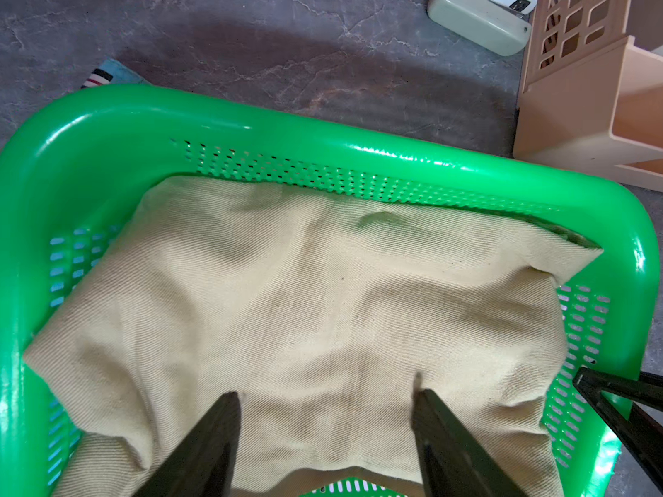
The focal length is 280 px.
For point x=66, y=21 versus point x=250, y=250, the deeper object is point x=66, y=21.
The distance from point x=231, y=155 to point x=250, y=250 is 54 millimetres.
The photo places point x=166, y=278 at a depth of 162 millimetres.
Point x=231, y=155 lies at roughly 160 millimetres from the camera.
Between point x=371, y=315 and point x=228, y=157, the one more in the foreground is point x=228, y=157.
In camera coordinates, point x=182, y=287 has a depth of 167 millimetres.
